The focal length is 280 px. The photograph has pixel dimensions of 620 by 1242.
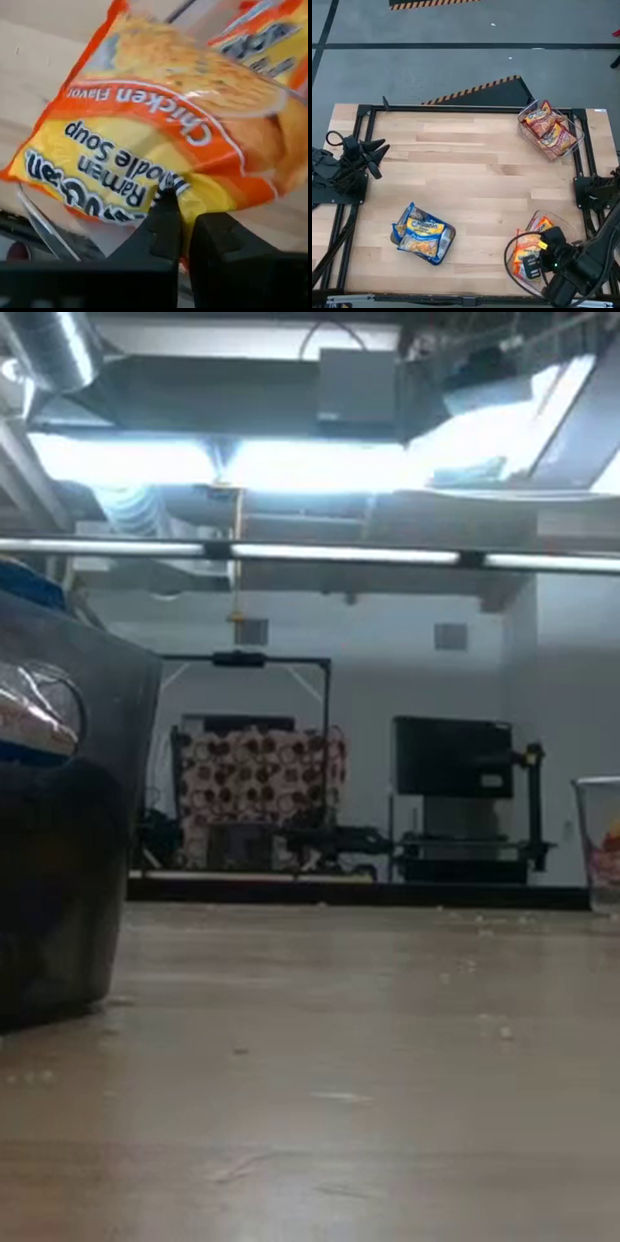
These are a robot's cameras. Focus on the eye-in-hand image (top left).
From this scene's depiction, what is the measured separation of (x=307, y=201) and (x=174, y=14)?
21.5 centimetres

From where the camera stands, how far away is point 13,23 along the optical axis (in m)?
0.271

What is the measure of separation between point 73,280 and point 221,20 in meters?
0.265

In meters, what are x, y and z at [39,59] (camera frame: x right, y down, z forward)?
(-0.113, -0.093, 0.272)

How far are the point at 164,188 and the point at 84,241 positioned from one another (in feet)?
0.714

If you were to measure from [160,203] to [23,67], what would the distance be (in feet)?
0.824

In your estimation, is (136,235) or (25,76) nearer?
(136,235)

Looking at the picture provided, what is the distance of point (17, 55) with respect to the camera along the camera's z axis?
27.4 cm

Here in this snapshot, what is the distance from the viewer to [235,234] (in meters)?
0.067

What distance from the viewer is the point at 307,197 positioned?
26.2 centimetres

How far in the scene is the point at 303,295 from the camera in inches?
1.41

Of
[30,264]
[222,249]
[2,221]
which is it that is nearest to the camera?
[30,264]

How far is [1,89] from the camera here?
281 mm

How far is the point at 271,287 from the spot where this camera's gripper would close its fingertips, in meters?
0.068

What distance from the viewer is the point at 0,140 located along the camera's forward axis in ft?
0.945

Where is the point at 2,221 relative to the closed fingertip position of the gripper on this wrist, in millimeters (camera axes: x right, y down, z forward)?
(-175, 54, 190)

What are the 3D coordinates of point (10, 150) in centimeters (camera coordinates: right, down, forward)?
(-15.1, -0.4, 28.8)

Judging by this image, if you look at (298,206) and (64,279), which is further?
(298,206)

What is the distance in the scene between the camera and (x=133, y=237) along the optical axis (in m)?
0.066

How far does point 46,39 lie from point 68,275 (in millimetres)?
283

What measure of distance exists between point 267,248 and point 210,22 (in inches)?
9.38

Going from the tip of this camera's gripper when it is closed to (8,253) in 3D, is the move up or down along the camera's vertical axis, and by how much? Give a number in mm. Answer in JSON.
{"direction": "down", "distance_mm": 397}

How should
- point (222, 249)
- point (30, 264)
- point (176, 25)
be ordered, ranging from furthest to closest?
point (176, 25), point (222, 249), point (30, 264)

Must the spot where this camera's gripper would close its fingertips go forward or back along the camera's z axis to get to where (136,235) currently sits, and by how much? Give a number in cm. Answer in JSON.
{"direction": "back", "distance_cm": 4.3}

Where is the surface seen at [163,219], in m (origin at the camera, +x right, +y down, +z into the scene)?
(0.003, 0.018, 0.075)

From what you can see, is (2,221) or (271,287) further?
(2,221)

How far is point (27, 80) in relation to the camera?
0.277 meters
